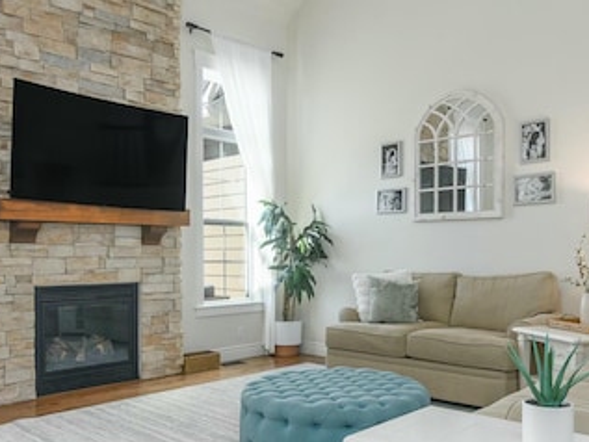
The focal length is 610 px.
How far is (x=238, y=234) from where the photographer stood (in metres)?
6.53

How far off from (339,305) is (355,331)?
55.3 inches

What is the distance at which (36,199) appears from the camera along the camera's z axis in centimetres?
458

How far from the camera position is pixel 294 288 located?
620 cm

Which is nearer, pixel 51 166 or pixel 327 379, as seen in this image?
pixel 327 379

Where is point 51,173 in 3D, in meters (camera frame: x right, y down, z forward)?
(-1.84, -0.36, 4.66)

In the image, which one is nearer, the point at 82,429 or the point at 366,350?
the point at 82,429

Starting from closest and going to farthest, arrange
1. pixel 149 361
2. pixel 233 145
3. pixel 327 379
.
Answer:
1. pixel 327 379
2. pixel 149 361
3. pixel 233 145

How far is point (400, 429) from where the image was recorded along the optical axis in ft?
5.45

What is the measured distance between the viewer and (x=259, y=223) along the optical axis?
6.47 meters

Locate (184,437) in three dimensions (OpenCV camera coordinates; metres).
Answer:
(-0.65, 1.29, 3.63)

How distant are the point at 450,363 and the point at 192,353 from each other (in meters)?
2.56

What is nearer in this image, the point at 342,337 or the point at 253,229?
the point at 342,337

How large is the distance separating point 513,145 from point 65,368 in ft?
13.3

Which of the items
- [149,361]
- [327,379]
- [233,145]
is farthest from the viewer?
[233,145]

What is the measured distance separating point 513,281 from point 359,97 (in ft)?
8.11

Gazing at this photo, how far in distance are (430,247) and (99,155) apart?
2.98 meters

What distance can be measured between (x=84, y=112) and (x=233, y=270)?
2.34 meters

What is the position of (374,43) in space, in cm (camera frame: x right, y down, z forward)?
(79, -176, 610)

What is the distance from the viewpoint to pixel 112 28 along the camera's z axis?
207 inches

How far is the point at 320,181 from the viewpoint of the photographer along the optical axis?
6.53 meters

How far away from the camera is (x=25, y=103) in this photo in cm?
449

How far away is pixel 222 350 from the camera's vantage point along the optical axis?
613cm
